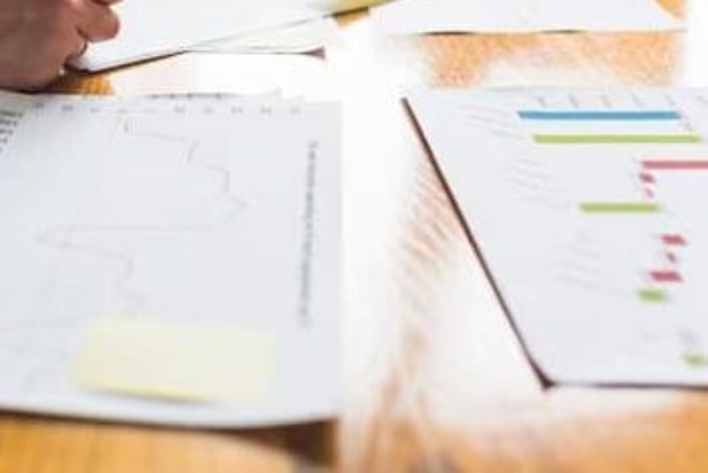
What's the spatial distance between the yellow sticky note at pixel column 175, row 361 and the white paper at pixel column 87, row 256 in cm?

8.6 centimetres

What's the depth to the yellow sticky note at pixel column 175, row 361 in cm?

87.3 centimetres

Quick one: depth of the white paper at pixel column 87, row 256 in cm?

94.0 centimetres

Could you tell me how far apart the point at column 461, row 153 and the point at column 544, row 214 really are in cm?

7.4 centimetres

